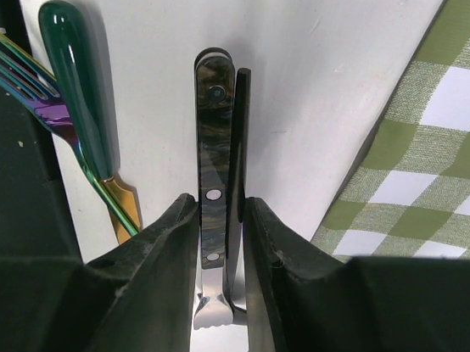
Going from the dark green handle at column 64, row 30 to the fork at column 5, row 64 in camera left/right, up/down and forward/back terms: 0.03 meters to the left, 0.01 meters down and 0.01 meters forward.
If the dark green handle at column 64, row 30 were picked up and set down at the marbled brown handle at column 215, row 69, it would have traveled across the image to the right.
